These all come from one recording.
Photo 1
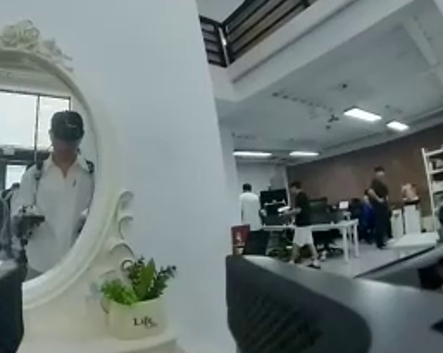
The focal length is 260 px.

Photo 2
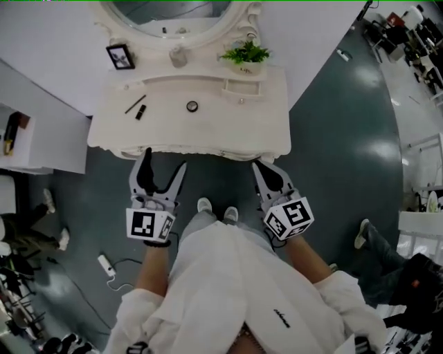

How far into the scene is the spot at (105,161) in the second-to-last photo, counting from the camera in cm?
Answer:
59.9cm
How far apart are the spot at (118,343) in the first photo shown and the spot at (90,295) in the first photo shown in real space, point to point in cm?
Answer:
13.7cm
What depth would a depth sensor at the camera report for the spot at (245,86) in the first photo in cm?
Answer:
331.3cm
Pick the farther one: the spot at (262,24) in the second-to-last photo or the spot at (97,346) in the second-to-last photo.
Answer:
the spot at (262,24) in the second-to-last photo
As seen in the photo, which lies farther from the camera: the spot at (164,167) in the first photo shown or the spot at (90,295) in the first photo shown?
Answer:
the spot at (164,167) in the first photo shown
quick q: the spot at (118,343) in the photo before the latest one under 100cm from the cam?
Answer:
yes
